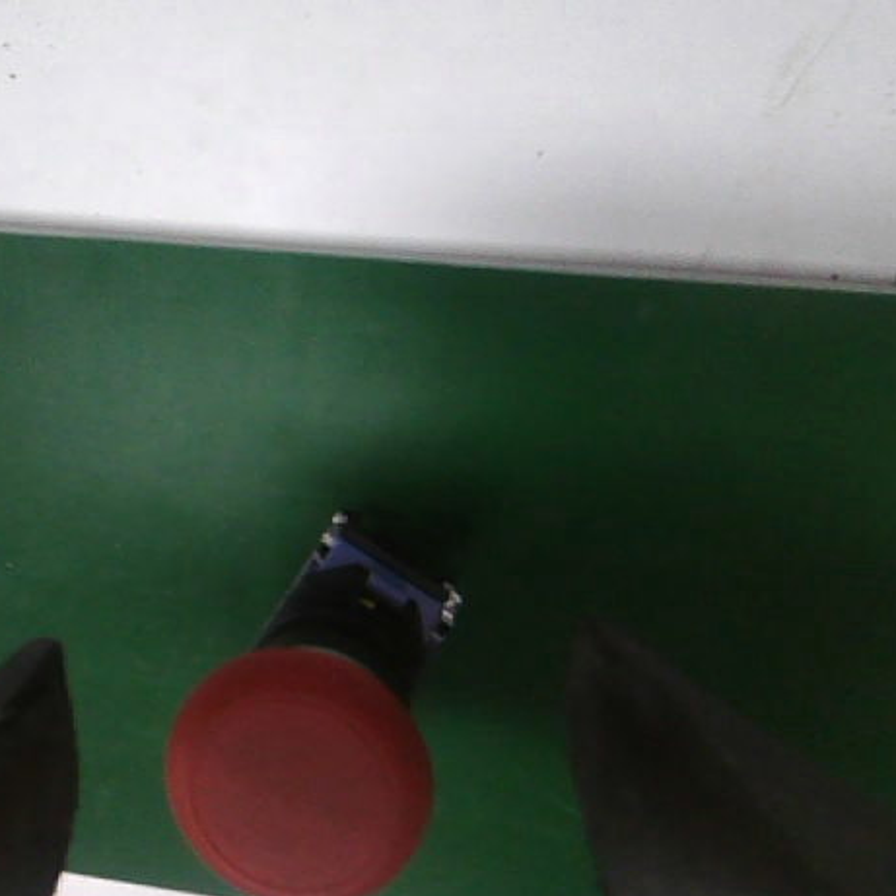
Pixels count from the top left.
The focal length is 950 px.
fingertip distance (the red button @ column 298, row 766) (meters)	0.014
